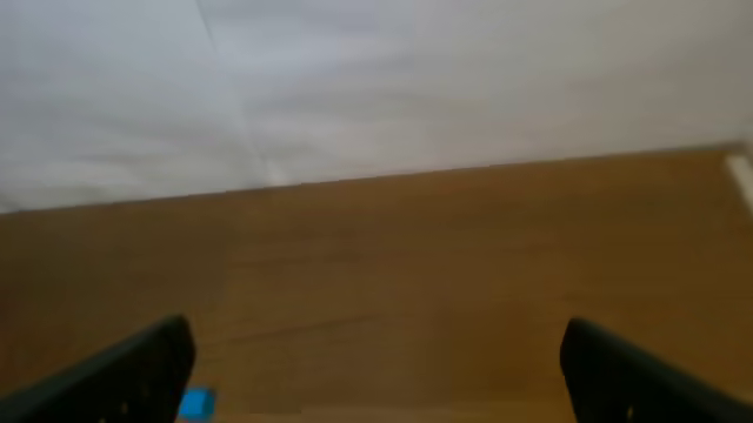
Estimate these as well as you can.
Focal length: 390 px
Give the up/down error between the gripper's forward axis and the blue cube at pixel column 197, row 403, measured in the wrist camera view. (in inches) 12.7 inches down
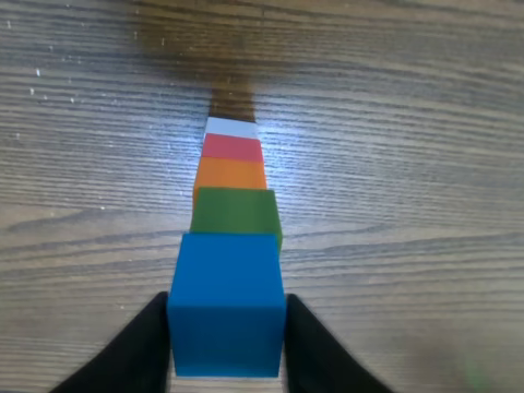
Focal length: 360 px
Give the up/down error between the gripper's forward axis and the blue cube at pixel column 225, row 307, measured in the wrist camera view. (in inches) 0.7 inches up
